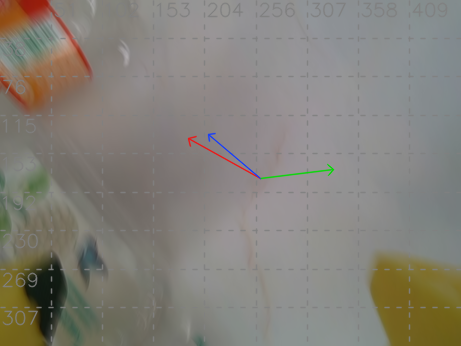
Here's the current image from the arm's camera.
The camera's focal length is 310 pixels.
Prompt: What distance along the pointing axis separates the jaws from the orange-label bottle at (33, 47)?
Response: 3.4 inches.

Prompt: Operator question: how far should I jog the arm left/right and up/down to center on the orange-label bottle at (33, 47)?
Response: Left: 3.5 inches, up: 2.2 inches.

